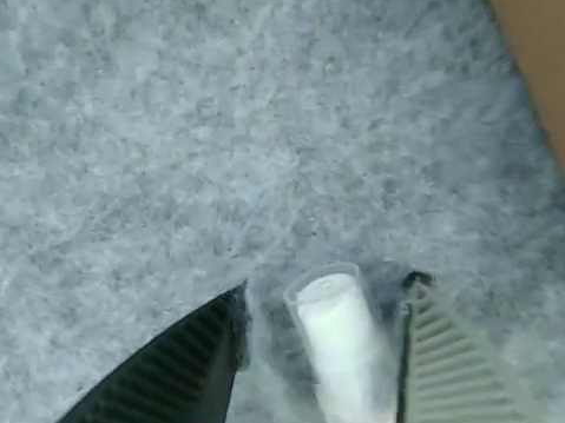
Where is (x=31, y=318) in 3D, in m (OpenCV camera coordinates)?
(-0.062, 0.026, 0.129)

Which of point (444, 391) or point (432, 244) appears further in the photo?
point (432, 244)

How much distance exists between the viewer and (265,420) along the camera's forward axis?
0.136 meters

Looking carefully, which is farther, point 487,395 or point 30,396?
point 30,396

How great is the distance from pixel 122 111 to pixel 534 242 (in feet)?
0.302

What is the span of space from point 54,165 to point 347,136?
0.064m

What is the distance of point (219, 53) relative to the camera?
107mm

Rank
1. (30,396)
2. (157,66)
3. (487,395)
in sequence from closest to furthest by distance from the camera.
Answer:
(487,395) → (157,66) → (30,396)

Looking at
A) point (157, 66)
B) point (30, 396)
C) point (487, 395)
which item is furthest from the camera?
point (30, 396)

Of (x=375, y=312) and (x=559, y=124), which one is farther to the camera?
(x=375, y=312)

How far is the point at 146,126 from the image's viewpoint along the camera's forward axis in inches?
4.43

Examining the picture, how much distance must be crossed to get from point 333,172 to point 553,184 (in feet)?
0.148

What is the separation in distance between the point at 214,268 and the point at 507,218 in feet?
0.213

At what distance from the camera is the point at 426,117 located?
0.358 feet

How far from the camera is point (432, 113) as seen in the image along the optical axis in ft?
0.357

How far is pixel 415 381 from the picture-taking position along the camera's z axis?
0.307 feet

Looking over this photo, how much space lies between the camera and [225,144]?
113 millimetres

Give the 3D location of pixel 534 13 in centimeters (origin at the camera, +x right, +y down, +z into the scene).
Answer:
(4.0, -3.1, 8.7)

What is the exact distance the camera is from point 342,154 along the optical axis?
0.112 m

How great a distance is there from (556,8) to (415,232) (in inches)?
2.03

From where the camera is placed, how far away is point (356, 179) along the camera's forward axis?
114 mm

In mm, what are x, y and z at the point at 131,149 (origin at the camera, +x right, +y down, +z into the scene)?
(-33, -13, 114)

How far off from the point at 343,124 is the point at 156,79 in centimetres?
4.0
